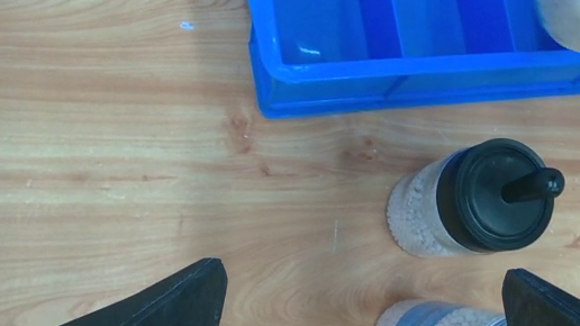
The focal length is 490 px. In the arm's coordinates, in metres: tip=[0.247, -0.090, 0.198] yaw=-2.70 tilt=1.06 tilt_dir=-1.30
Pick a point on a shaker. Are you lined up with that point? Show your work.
Shaker: pixel (472, 206)
Spot straight below the gripper: (283, 283)
Gap right in the image ≈ 0.081 m
Gap up in the image ≈ 0.039 m
Image right, in the arm's axes = (cos(yaw), sin(yaw)) = (cos(-2.70), sin(-2.70)) = (-0.904, -0.427)
Image up, in the arm's axes = (-sin(yaw), cos(yaw)) = (0.427, -0.904)
Move = gap right × image right + gap up × image up = 0.081 × (-0.904, -0.427) + 0.039 × (0.427, -0.904) = (-0.057, -0.070) m
New position = tip + move = (0.247, -0.090) + (-0.057, -0.070) = (0.190, -0.160) m
Distance to move = √((-0.057)² + (-0.070)²) = 0.090 m
Lined up (within 0.02 m)? 0.090 ≥ 0.02, so no
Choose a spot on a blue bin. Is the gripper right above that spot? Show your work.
Blue bin: pixel (396, 26)
Spot straight below the gripper: (283, 283)
Gap right in the image ≈ 0.055 m
Gap up in the image ≈ 0.160 m
Image right, in the arm's axes = (cos(yaw), sin(yaw)) = (cos(-2.70), sin(-2.70)) = (-0.904, -0.427)
Image up, in the arm's axes = (-sin(yaw), cos(yaw)) = (0.427, -0.904)
Move = gap right × image right + gap up × image up = 0.055 × (-0.904, -0.427) + 0.160 × (0.427, -0.904) = (0.019, -0.168) m
New position = tip + move = (0.247, -0.090) + (0.019, -0.168) = (0.266, -0.258) m
Distance to move = √(0.019² + (-0.168)²) = 0.169 m
Lined up (within 0.02 m)? 0.169 ≥ 0.02, so no
